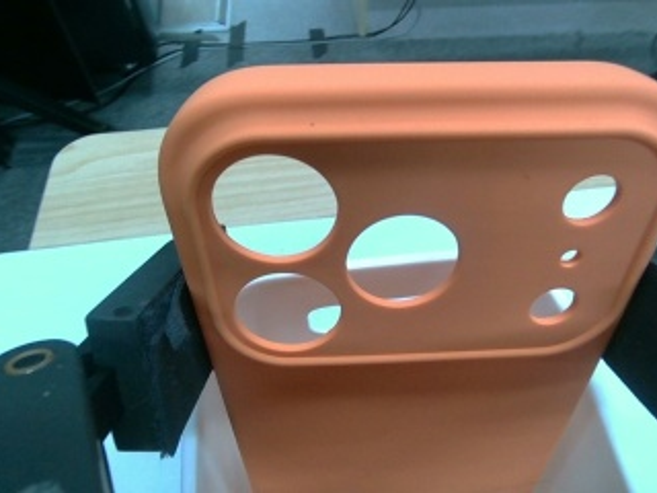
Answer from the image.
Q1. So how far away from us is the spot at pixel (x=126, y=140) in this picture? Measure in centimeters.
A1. 30.8 centimeters

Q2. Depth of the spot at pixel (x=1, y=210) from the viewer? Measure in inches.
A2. 43.2 inches

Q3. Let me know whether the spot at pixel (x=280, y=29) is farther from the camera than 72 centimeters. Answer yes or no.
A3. yes

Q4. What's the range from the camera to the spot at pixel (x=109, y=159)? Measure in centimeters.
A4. 30.0 centimeters

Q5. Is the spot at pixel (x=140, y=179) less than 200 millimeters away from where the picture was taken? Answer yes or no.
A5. no

